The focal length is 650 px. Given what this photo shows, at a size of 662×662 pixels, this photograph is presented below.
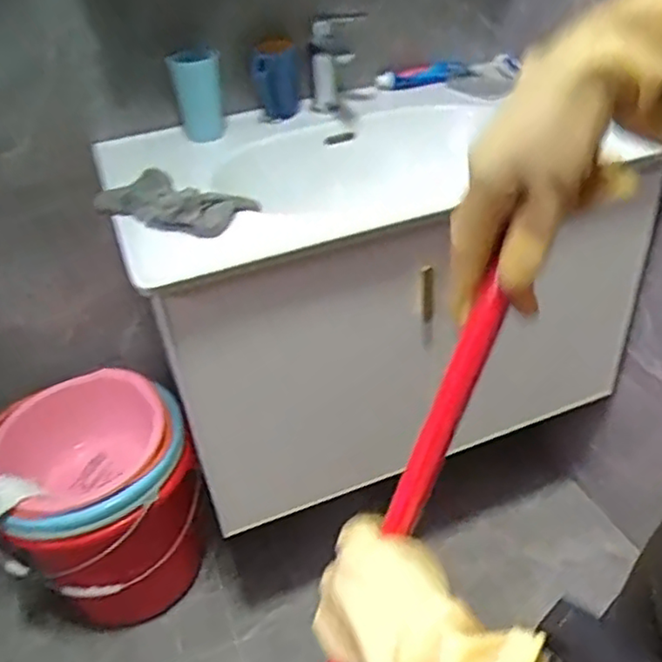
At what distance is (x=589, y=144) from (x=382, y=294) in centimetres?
56.4

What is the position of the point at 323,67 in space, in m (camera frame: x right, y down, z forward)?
(-0.014, -0.488, 1.199)

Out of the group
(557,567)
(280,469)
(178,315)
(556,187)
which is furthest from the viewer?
(557,567)

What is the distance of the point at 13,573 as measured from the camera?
1082mm

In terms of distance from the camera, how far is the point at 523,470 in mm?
1562

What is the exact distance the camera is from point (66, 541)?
40.06 inches

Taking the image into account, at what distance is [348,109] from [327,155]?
117 mm

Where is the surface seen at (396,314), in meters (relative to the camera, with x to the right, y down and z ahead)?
(0.095, -0.024, 0.933)

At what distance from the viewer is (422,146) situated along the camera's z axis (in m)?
1.27

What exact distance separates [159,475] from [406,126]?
2.533ft

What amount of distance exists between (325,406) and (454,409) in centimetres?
58.9

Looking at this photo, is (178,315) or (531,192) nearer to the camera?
(531,192)

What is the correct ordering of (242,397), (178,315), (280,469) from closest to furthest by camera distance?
1. (178,315)
2. (242,397)
3. (280,469)

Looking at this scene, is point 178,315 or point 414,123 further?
point 414,123

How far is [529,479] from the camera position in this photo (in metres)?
1.57

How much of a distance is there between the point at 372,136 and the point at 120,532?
814 mm

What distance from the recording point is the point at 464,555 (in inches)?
53.48

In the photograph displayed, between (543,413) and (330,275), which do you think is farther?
(543,413)

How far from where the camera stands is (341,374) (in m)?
0.97

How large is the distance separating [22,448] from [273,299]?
0.67 metres

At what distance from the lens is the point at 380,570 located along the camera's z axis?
1.411 ft

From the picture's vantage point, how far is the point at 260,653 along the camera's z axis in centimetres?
123.5

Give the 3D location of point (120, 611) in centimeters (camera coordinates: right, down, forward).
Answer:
(-39.7, 53.0, 122.2)
